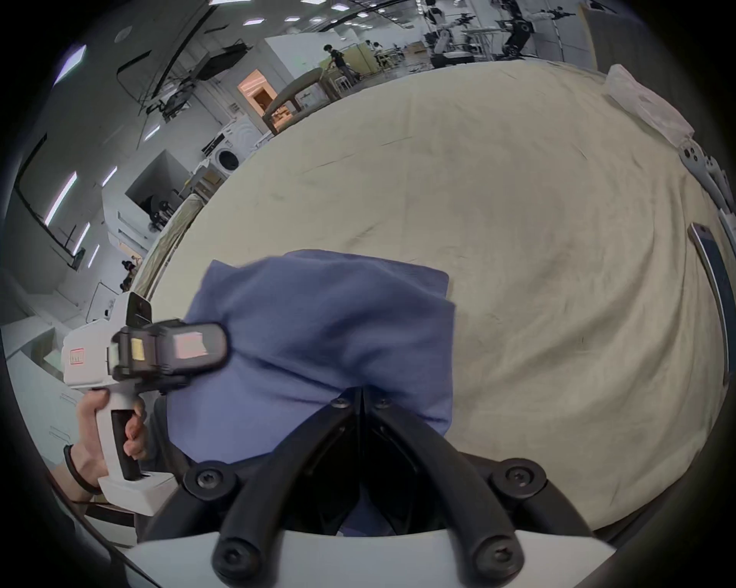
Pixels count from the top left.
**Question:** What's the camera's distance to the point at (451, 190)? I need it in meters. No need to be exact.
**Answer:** ~0.16 m

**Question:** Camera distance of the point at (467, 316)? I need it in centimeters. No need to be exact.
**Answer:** ~11 cm

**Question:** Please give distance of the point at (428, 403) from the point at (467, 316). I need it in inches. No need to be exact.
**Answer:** ~2 in

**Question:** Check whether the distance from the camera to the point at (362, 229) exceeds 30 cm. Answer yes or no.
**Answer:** no

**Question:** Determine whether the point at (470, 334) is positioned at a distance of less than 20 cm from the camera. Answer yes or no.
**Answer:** yes

